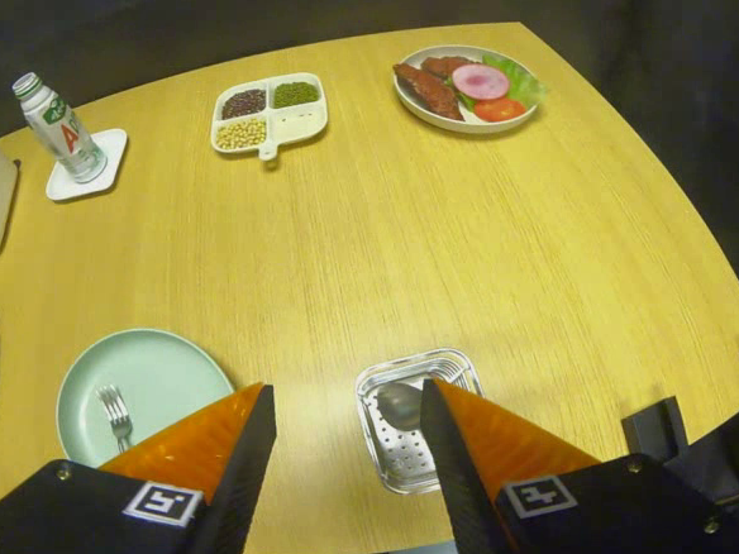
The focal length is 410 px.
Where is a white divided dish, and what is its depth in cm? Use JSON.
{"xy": [270, 114], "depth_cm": 55.7}
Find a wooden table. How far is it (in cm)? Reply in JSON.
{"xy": [415, 249], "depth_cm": 40.9}
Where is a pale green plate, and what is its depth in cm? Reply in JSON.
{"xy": [160, 371], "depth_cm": 33.0}
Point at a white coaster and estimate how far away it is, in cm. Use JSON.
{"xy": [113, 146], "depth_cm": 55.5}
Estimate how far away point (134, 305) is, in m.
0.388
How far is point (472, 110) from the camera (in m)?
0.529
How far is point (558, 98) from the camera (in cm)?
55.3
